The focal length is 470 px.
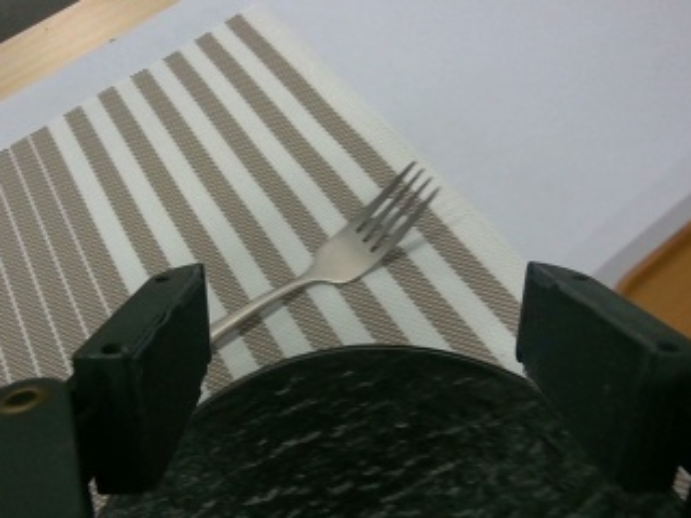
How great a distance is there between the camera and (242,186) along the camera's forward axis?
0.777 feet

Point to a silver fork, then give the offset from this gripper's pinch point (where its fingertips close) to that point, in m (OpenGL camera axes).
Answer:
[353,253], offset (-0.002, 0.010, -0.098)

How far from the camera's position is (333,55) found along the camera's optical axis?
27.2 cm

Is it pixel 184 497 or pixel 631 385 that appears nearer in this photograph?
pixel 631 385

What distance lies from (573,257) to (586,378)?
0.454 feet

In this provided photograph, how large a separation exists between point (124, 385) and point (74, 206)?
0.22 metres

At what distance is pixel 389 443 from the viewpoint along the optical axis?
0.17 metres

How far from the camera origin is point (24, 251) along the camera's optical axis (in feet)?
0.77

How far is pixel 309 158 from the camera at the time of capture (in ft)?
0.79

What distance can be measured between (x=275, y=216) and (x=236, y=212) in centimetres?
2.0

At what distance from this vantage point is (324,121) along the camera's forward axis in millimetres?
250

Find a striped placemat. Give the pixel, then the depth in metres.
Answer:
(87, 203), 0.243 metres

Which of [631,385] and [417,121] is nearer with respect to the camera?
[631,385]

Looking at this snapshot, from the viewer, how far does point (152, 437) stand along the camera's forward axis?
0.07 metres

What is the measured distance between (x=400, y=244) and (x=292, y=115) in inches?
3.91

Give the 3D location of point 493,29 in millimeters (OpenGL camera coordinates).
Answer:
(84, 131, -268)

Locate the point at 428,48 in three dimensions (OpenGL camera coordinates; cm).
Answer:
(4.7, 11.9, -26.6)

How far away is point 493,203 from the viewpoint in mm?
218

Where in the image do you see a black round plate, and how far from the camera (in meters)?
(378, 443), 0.168 meters

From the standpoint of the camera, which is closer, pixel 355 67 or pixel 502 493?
pixel 502 493
